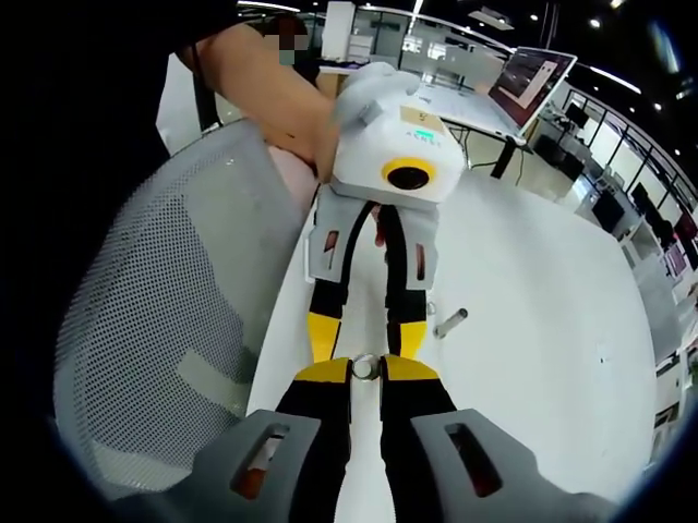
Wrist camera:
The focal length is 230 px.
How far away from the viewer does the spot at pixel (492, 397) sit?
20.2 cm
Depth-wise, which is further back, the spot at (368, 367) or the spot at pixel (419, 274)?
the spot at pixel (419, 274)
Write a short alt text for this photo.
Two grippers with yellow-tipped jaws meet over a white table in an office, with a small metallic part between them.
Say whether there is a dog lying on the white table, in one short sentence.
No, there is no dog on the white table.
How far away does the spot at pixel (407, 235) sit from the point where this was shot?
15.8 cm
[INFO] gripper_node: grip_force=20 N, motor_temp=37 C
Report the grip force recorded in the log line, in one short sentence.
The recorded grip force is 20 N.
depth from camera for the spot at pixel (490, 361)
23.1 cm
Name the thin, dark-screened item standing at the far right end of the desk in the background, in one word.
Monitor
